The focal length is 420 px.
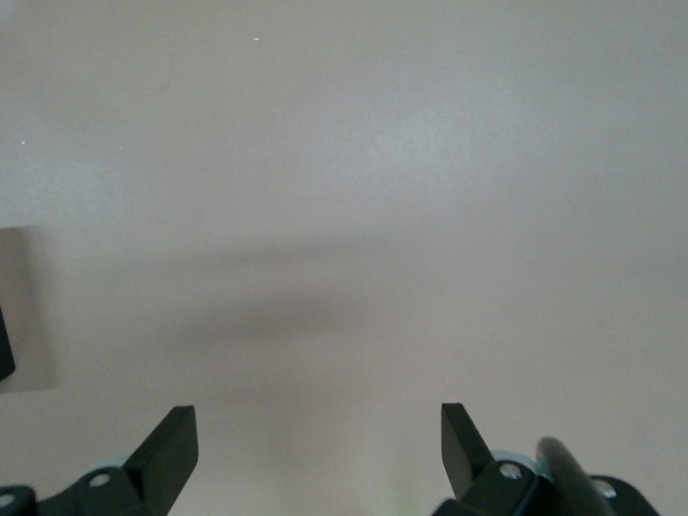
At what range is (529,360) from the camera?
615 mm

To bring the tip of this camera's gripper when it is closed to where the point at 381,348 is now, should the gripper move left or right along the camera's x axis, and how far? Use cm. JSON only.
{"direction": "right", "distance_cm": 6.2}

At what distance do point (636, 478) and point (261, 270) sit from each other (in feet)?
2.176

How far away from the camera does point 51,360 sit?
2.105ft

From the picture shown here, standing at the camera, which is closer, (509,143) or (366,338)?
(509,143)

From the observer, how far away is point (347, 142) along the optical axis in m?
0.568

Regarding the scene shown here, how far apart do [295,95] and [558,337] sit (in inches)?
20.05

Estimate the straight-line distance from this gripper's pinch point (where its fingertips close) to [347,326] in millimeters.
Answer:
453

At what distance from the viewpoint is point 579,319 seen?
601 millimetres

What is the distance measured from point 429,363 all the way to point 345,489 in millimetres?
252

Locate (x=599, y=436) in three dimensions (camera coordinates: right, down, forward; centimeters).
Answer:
(38.8, 27.3, 63.3)

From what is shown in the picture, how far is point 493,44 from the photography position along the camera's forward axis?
53.9cm

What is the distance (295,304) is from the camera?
61.2cm

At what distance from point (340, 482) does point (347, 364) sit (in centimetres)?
20.2

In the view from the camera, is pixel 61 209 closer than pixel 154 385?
Yes

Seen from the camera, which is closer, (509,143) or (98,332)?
(509,143)

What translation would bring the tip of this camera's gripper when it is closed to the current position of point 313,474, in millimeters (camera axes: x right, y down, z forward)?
(-43, 284, 498)

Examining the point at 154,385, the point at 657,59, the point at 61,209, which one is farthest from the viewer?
the point at 154,385

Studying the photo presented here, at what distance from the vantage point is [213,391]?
0.642 m

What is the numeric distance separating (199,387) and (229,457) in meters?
0.127

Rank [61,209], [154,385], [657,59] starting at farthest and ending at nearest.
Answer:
1. [154,385]
2. [61,209]
3. [657,59]

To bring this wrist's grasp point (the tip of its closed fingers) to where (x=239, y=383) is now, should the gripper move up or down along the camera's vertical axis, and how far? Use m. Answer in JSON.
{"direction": "down", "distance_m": 0.130}

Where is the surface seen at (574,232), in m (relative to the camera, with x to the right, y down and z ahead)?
(0.319, -0.038, 0.579)

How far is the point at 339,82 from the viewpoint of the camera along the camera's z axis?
0.554 metres

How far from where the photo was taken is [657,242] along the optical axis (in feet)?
1.895

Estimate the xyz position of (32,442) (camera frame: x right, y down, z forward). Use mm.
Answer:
(-509, 296, 668)

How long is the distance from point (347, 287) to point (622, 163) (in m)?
0.414
